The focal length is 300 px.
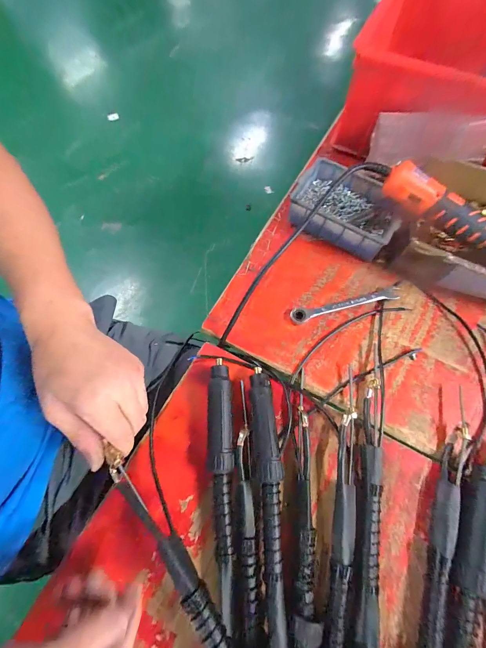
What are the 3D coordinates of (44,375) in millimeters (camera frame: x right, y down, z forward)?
(-173, 45, 258)

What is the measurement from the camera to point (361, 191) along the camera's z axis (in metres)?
0.43

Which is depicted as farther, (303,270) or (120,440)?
(303,270)

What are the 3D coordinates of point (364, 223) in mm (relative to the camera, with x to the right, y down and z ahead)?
(175, -145, 428)

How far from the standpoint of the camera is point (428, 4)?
0.50 meters

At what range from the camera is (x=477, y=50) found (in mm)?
580

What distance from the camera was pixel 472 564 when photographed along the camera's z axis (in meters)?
0.28

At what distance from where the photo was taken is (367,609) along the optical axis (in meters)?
0.26

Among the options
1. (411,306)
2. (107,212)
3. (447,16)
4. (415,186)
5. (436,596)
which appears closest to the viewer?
(436,596)

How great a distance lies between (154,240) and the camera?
1597 mm

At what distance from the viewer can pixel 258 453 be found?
1.016 ft

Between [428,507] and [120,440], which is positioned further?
[428,507]

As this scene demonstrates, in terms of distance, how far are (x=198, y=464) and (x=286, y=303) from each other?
9.03 inches

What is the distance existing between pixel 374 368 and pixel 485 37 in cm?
69.0

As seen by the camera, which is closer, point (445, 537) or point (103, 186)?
point (445, 537)

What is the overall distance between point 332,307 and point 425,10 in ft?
1.85

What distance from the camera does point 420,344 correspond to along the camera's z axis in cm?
38.3

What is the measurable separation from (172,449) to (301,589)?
18.0 centimetres

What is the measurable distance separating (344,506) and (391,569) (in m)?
0.07

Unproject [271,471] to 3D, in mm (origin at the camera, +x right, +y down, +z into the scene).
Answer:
(29, 149, 300)

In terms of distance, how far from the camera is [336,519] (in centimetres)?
30.1

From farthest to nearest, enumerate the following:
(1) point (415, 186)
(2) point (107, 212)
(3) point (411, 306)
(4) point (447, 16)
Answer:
(2) point (107, 212) → (4) point (447, 16) → (3) point (411, 306) → (1) point (415, 186)

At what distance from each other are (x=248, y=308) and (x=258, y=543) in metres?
0.26
